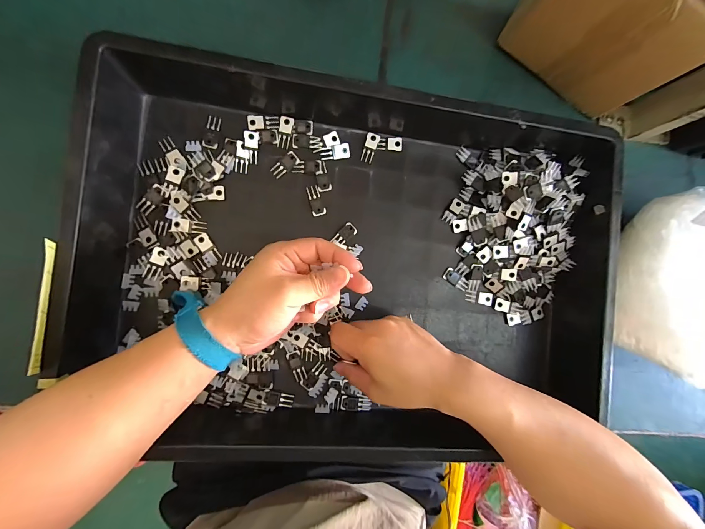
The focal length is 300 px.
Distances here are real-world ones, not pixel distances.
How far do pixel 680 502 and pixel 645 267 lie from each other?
8.63 inches

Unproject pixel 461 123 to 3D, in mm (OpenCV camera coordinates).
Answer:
(139, -178, 387)

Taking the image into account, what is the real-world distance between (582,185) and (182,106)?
1.566 ft

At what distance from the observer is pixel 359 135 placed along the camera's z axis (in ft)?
1.192

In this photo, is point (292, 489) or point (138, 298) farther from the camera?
point (292, 489)

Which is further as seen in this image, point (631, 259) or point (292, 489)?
point (292, 489)

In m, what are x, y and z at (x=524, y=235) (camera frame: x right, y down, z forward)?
(0.207, -0.034, 0.367)

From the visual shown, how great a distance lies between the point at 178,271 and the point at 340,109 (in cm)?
25.9

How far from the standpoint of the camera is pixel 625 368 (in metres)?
0.431

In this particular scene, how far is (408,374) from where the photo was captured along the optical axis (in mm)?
276

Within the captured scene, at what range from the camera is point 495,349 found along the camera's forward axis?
389 millimetres

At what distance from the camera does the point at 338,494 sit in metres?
0.378

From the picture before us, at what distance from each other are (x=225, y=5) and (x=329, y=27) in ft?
0.391

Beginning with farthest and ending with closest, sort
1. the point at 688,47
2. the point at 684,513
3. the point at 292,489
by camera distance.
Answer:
the point at 292,489 → the point at 688,47 → the point at 684,513

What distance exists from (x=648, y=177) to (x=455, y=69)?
12.81 inches

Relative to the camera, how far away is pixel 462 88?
39.7 centimetres

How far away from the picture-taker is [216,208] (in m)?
0.340

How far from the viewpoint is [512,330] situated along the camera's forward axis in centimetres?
39.3

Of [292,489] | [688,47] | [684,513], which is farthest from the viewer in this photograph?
[292,489]

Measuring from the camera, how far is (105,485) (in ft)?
0.746

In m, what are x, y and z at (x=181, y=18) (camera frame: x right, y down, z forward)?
(-0.188, -0.271, 0.335)

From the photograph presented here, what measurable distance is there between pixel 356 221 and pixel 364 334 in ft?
0.459

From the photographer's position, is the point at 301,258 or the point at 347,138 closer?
the point at 301,258
